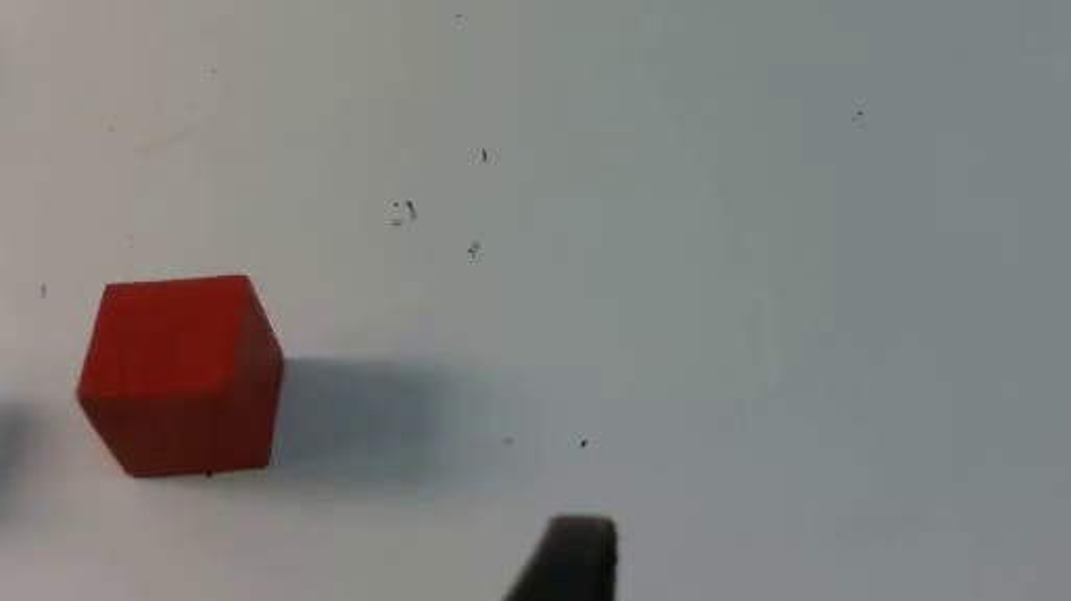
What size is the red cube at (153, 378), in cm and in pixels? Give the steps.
Actual size ≈ 7.1 cm
Edges: (77, 382), (281, 372)
Apparent size = √((281 − 77)² + (382 − 372)²) = 204 px
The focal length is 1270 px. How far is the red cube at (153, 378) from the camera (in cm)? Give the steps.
Distance = focal length × actual size ÷ apparent size = 1270 × 7.1 ÷ 204 = 44.2 cm
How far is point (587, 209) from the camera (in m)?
0.531
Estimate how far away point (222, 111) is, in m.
0.577
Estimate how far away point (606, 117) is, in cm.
56.6
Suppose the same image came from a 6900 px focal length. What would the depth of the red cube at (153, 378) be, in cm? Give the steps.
Distance = focal length × actual size ÷ apparent size = 6900 × 7.1 ÷ 204 = 240.1 cm
